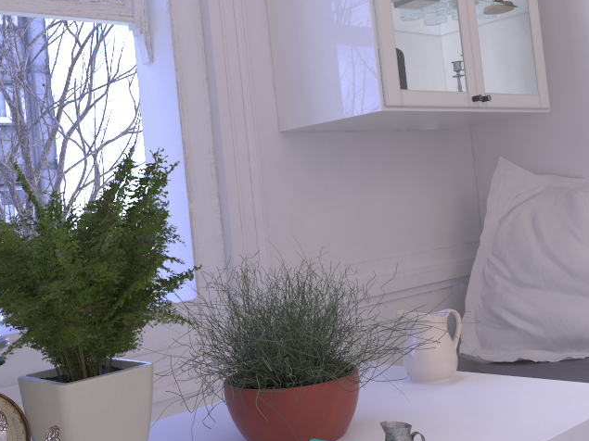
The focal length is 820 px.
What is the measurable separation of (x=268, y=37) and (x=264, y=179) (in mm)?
411

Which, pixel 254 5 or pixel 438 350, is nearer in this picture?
pixel 438 350

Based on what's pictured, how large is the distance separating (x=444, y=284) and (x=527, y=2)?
0.96 m

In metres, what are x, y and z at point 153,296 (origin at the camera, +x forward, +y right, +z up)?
(1.33, -0.23, -0.12)

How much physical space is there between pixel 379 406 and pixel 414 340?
203 mm

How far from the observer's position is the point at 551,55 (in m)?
2.72

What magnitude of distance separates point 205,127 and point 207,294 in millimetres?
444

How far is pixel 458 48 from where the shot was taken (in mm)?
2282

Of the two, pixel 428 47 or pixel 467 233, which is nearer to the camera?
pixel 428 47

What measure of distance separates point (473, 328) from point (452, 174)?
0.55 meters

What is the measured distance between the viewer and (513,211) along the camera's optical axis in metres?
2.68

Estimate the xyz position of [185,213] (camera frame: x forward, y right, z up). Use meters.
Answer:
(2.16, -0.29, 0.02)

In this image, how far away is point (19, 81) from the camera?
3447mm

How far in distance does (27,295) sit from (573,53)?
2.07 m

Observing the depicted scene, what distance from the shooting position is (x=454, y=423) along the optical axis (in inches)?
56.6

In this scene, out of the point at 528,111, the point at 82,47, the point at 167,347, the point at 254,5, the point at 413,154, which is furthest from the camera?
the point at 82,47

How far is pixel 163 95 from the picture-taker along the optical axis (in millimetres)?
2187

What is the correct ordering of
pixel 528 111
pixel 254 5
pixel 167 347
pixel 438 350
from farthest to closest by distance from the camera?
1. pixel 528 111
2. pixel 254 5
3. pixel 167 347
4. pixel 438 350

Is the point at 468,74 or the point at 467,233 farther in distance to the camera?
the point at 467,233

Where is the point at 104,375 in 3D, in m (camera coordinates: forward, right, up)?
(1.25, -0.29, -0.23)

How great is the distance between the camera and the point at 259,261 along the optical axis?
225 centimetres

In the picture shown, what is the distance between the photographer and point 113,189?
128 centimetres

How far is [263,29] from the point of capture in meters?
2.32
